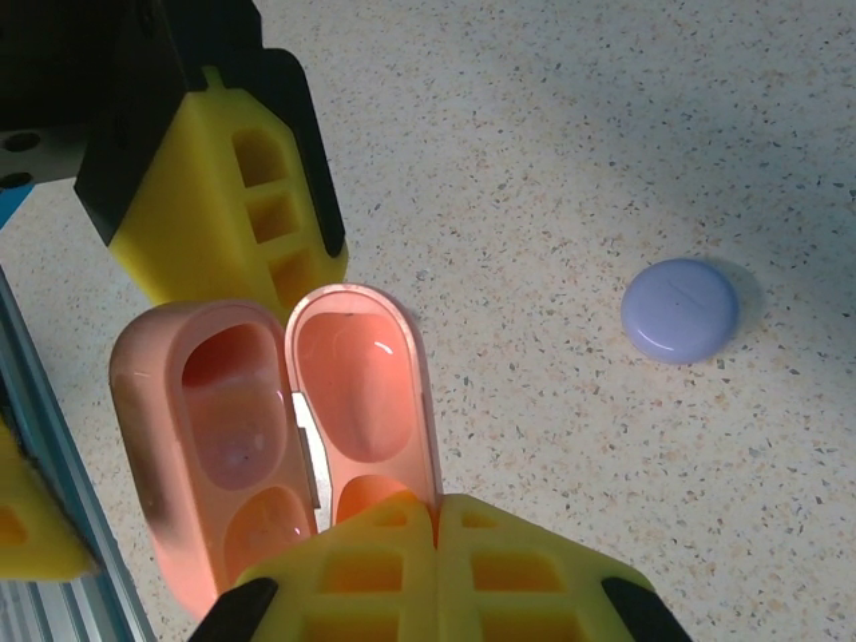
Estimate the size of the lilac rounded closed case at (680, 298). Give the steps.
Real size: about 4.8 cm
Edges: (680, 258), (680, 363)
Size in pixels = 363 - 258 = 105 px
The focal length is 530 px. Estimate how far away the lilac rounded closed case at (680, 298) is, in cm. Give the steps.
Distance = focal length * real size / size in pixels = 530 * 4.8 / 105 = 24.2 cm
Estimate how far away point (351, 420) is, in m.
0.087
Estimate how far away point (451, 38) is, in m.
0.363
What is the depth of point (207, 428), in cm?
8.2
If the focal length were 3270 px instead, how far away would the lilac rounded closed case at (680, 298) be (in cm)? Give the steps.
Distance = focal length * real size / size in pixels = 3270 * 4.8 / 105 = 149.5 cm
